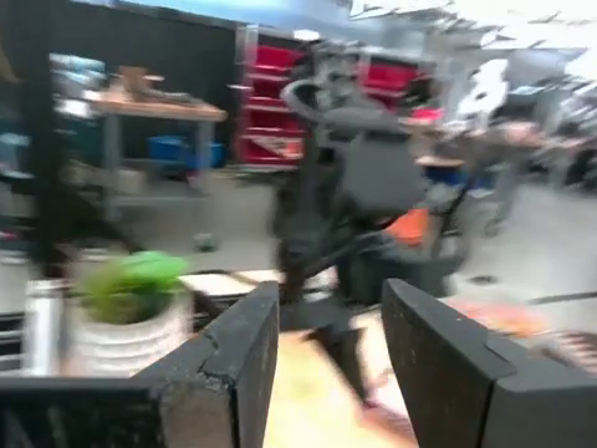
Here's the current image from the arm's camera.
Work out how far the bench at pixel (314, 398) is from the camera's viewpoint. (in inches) It's roughly 20.2in from the lens.
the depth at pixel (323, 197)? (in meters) Depth: 0.357m.
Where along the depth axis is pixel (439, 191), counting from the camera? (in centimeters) The camera is 401.1cm from pixel (439, 191).
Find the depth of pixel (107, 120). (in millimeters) Maybe 2294mm.
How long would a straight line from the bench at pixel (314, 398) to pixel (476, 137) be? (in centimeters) Just about 345.2cm.
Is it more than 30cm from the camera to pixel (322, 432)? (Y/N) Y
